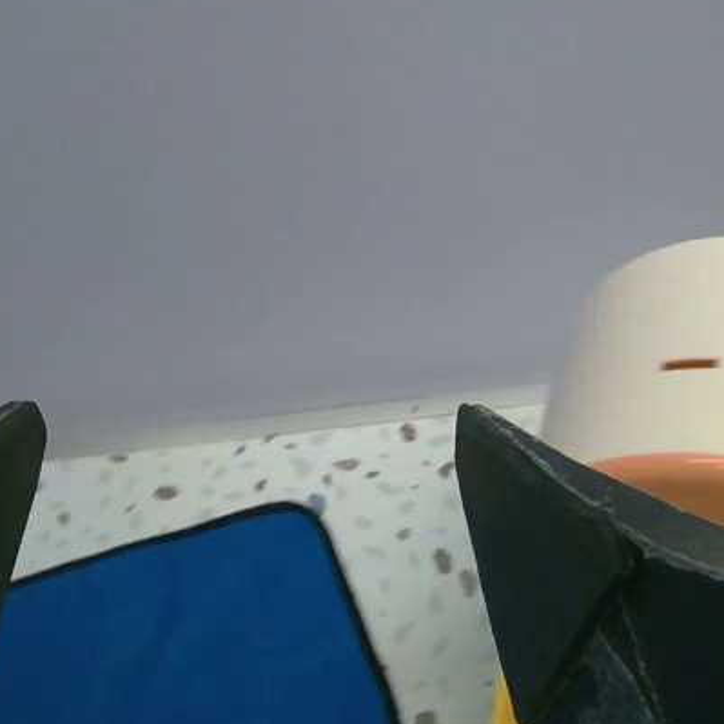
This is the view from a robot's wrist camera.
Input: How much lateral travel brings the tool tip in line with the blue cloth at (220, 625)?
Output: left by 36 millimeters
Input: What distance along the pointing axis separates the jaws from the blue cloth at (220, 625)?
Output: approx. 77 millimeters
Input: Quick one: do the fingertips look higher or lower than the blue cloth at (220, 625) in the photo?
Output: higher
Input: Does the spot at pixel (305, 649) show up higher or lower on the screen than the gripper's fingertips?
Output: lower
